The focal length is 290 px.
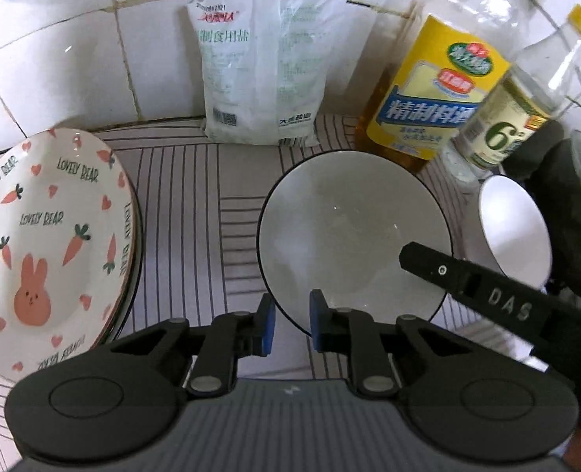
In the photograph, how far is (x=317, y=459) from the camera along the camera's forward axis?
0.135 feet

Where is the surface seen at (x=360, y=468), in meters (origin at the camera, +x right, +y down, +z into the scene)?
(0.012, 0.040, 0.038)

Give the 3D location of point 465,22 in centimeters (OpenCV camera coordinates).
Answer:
(14.8, -17.9, 16.4)

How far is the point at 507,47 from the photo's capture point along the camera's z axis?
180mm

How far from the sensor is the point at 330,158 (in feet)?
0.59

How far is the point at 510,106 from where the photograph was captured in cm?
19.1

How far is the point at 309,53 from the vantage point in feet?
0.58

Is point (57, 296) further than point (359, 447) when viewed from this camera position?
Yes

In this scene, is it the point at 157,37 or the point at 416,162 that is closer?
the point at 157,37

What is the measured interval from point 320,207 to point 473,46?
155mm

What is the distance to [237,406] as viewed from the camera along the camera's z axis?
5.5 centimetres

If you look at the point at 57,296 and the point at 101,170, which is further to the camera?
the point at 101,170

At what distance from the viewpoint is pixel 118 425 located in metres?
0.04

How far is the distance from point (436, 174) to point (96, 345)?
1.131 feet

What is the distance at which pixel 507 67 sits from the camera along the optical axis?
14.2 cm

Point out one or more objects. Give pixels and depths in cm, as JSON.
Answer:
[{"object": "bowl", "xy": [350, 232], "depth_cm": 18.2}]

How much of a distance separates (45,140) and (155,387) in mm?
244

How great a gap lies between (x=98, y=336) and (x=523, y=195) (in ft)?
1.27
